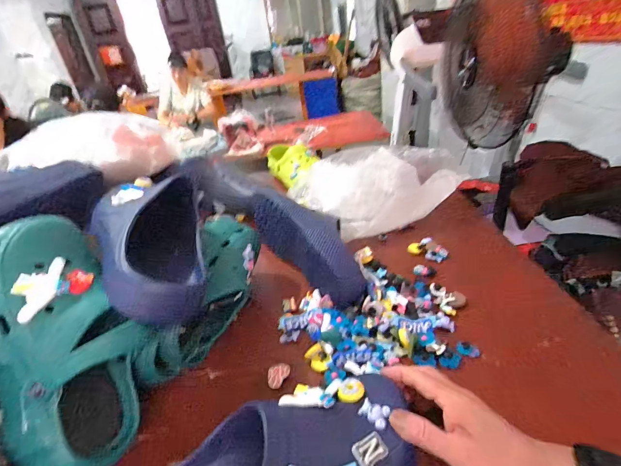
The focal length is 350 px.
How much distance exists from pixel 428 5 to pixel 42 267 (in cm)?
235.2

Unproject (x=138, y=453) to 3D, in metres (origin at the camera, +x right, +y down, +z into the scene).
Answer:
(-0.182, 0.234, 0.368)

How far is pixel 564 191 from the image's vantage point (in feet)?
3.735

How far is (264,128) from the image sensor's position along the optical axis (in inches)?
98.56

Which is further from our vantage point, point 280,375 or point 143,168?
point 143,168

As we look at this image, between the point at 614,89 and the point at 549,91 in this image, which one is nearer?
the point at 614,89

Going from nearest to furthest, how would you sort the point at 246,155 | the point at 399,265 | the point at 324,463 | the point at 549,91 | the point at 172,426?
the point at 324,463, the point at 172,426, the point at 399,265, the point at 549,91, the point at 246,155

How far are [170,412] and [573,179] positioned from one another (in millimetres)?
1282

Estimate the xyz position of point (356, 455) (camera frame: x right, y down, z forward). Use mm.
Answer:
(38, 182, 283)

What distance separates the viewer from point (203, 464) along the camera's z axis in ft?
1.001

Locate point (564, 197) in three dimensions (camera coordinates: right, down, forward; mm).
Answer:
(838, -116, 1141)

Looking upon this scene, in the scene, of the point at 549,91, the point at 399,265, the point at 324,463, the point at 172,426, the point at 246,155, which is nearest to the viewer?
the point at 324,463

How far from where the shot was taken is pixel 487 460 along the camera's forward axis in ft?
0.865

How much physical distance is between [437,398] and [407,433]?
0.041 metres

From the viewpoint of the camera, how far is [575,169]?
1113 mm

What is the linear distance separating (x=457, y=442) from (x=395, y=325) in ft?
0.554

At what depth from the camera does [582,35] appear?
4.338 ft

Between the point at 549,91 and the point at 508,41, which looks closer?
the point at 508,41

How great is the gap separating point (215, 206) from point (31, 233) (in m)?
0.452

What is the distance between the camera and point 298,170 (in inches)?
33.24

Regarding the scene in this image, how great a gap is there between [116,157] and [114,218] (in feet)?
0.649

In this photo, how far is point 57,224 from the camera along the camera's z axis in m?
0.361

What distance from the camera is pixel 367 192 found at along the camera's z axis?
0.638 m
